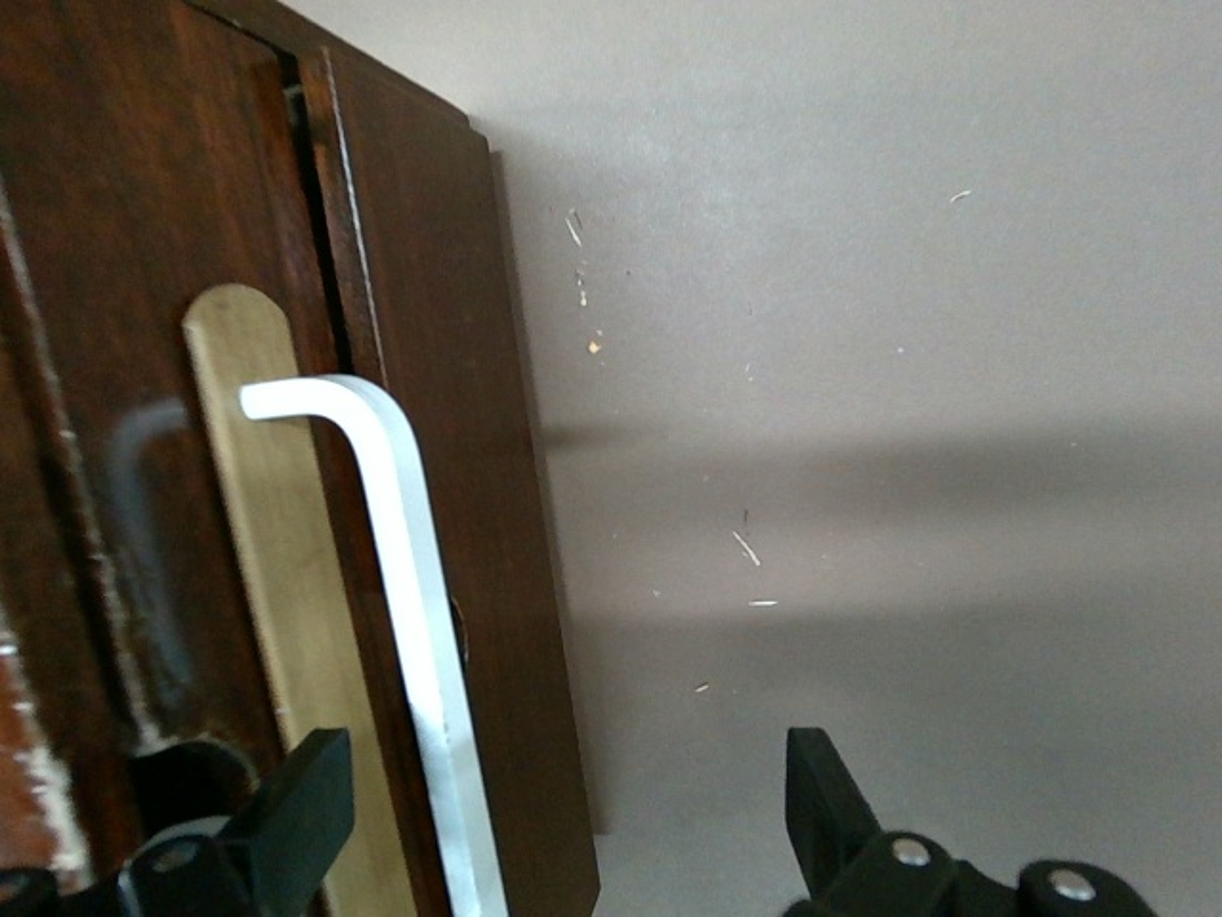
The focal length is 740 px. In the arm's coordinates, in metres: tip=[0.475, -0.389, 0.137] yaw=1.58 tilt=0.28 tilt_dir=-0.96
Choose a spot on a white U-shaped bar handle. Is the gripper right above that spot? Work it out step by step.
White U-shaped bar handle: at (379, 434)
Where the gripper would land: (673, 533)
Error right in the image ≈ -0.034 m
Error up in the image ≈ 0.071 m
Image right, in the arm's axes = (cos(yaw), sin(yaw)) = (cos(1.58), sin(1.58)) = (-0.009, 1.000)
Image up, in the arm's axes = (-sin(yaw), cos(yaw)) = (-1.000, -0.009)
Move = error right · image right + error up · image up = -0.034 · (-0.009, 1.000) + 0.071 · (-1.000, -0.009) = (-0.071, -0.035) m
Target = tip + move = (0.475, -0.389) + (-0.071, -0.035) = (0.404, -0.424) m
Length of the move = √((-0.071)² + (-0.035)²) = 0.079 m
Lined up (within 0.02 m)? 0.079 ≥ 0.02, so no
